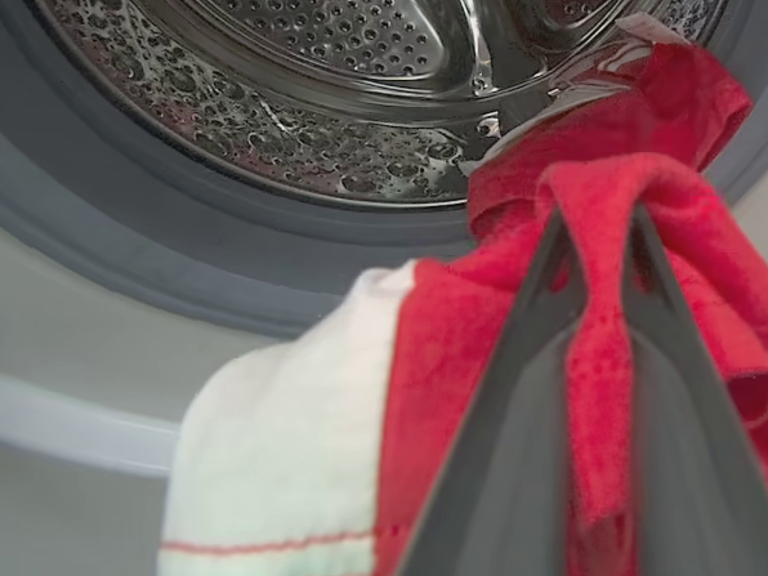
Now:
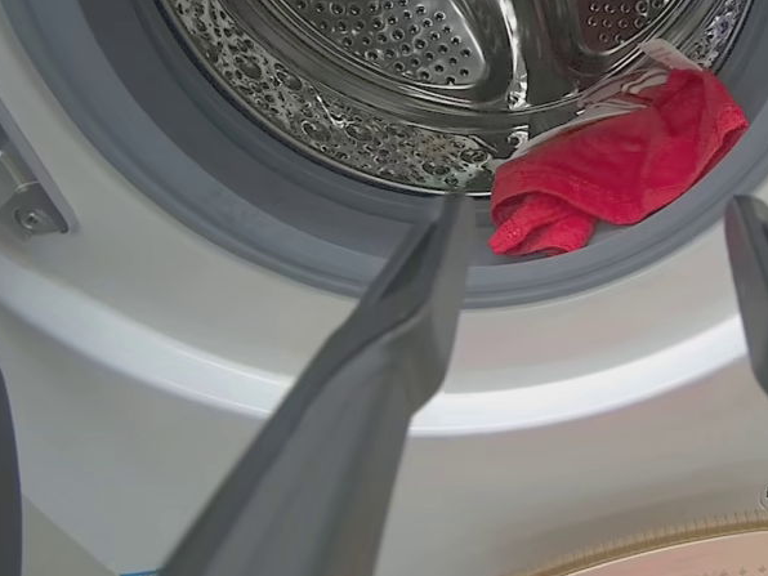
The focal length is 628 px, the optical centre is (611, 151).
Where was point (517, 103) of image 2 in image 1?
[483, 88]
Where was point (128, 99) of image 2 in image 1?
[13, 150]
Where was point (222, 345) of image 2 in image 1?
[177, 411]
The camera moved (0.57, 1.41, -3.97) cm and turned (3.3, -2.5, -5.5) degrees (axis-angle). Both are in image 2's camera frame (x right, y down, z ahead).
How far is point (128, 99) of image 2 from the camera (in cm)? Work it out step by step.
In image 1: (13, 150)
Lens distortion: too large to triangulate
Depth ≈ 25.4 cm
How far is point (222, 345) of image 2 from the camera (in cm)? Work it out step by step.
In image 1: (177, 411)
Lens distortion: too large to triangulate
Depth ≈ 31.8 cm
